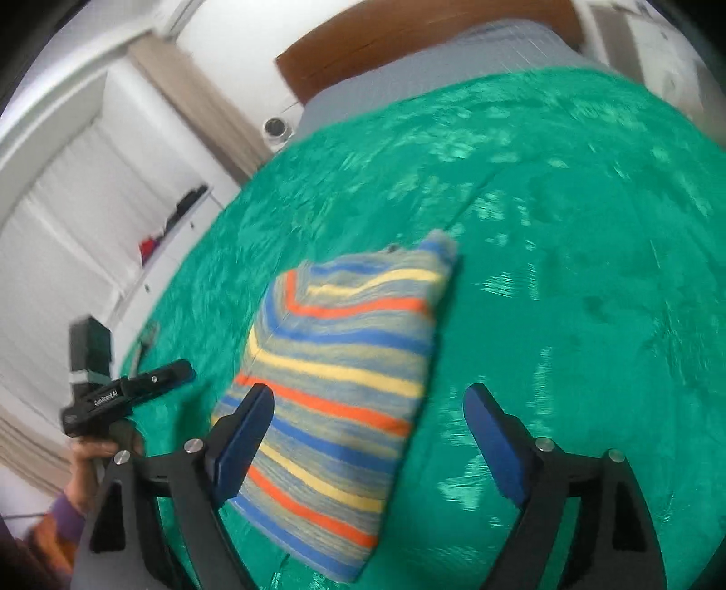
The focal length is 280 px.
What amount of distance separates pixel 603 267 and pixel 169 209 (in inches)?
112.08

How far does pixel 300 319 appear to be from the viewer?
25.9cm

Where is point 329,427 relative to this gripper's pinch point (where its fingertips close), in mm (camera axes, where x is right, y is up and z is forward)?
(-26, -41, 43)

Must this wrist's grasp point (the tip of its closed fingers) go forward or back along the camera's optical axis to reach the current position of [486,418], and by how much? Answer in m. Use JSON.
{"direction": "back", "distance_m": 0.042}

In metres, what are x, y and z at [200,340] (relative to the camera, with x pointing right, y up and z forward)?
(-0.246, -0.045, 0.360)

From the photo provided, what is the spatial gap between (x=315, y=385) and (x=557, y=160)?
0.321 metres

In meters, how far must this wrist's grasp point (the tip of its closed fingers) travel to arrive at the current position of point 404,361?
0.051

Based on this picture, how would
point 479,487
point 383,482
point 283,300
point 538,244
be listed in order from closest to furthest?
1. point 479,487
2. point 383,482
3. point 538,244
4. point 283,300

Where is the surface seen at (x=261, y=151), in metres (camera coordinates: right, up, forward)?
(-0.898, 1.346, 1.973)

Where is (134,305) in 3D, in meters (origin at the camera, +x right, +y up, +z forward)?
(-1.627, 0.036, 1.458)

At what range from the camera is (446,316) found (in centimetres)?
18.4

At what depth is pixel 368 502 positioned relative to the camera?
13.3 centimetres

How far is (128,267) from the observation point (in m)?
1.744

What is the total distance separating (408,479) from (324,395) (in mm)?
84

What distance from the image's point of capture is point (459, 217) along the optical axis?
235 mm

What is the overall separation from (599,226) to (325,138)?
2.864 ft

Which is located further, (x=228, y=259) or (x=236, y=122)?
(x=236, y=122)

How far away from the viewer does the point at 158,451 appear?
0.268m

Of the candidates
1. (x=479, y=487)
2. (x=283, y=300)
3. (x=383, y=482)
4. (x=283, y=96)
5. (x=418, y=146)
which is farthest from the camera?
(x=283, y=96)

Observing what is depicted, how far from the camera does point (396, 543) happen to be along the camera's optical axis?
0.112 m

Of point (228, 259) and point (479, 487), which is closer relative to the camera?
point (479, 487)

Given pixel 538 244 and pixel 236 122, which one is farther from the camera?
pixel 236 122

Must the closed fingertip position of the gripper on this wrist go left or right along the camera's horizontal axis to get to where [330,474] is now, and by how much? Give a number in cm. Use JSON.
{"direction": "left", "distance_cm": 2.4}

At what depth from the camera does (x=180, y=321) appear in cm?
47.1

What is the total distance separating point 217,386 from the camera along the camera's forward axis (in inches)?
10.78

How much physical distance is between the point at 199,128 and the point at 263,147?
0.605 m

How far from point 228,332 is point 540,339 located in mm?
336
